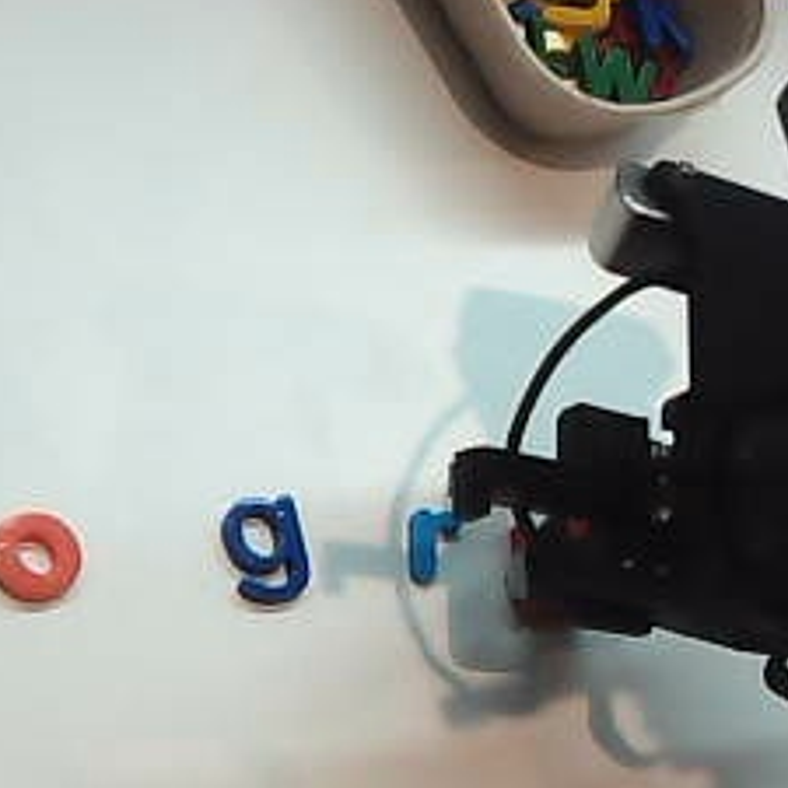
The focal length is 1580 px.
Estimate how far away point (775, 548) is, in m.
0.388
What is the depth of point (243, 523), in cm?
46.4
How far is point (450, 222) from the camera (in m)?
0.541
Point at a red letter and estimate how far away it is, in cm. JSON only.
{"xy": [26, 530], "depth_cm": 43.3}
